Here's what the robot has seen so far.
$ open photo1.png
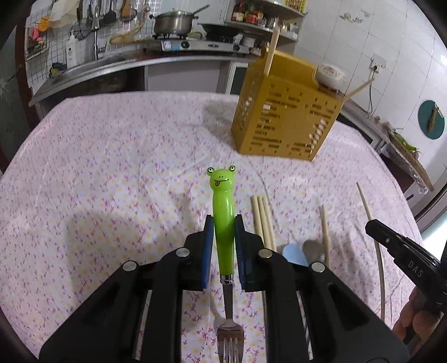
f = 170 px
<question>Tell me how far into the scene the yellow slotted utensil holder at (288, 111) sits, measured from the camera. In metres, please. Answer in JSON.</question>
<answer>{"estimate_m": 0.22}</answer>
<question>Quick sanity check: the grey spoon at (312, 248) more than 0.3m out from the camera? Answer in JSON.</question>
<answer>{"estimate": false}</answer>
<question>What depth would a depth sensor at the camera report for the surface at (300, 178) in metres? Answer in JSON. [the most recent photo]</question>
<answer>{"estimate_m": 0.26}</answer>
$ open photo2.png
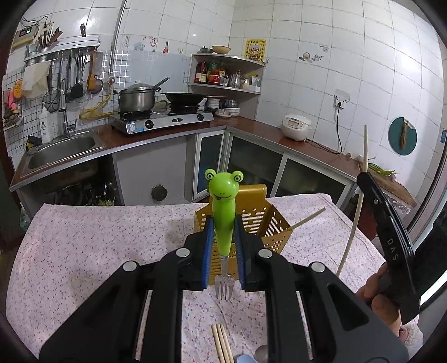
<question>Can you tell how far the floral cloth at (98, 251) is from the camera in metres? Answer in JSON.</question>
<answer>{"estimate_m": 0.27}</answer>
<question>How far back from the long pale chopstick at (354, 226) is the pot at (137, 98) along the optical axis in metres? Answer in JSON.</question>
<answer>{"estimate_m": 0.68}</answer>
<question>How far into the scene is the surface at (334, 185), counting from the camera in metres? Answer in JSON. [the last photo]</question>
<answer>{"estimate_m": 0.96}</answer>
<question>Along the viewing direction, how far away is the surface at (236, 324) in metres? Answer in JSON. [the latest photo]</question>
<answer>{"estimate_m": 0.21}</answer>
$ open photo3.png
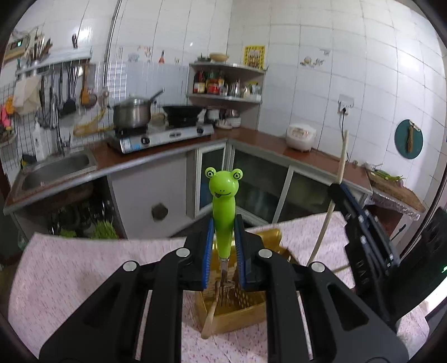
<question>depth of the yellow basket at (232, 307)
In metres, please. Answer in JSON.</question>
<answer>{"estimate_m": 0.26}</answer>
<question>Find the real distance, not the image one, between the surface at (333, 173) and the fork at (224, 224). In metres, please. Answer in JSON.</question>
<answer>{"estimate_m": 1.04}</answer>
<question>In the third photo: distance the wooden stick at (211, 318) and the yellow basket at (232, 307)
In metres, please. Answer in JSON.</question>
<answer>{"estimate_m": 0.15}</answer>
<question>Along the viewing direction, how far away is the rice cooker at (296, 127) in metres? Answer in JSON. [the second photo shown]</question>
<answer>{"estimate_m": 1.20}</answer>
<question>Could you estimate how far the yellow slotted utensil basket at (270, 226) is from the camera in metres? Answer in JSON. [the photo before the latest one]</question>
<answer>{"estimate_m": 0.32}</answer>
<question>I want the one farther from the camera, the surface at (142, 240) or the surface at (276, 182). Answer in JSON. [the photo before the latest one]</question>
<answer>{"estimate": "surface at (276, 182)"}</answer>
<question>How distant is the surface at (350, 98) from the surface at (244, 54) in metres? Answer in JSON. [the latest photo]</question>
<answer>{"estimate_m": 1.16}</answer>
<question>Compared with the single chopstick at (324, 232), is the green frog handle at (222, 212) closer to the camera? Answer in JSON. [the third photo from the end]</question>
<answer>{"estimate": true}</answer>
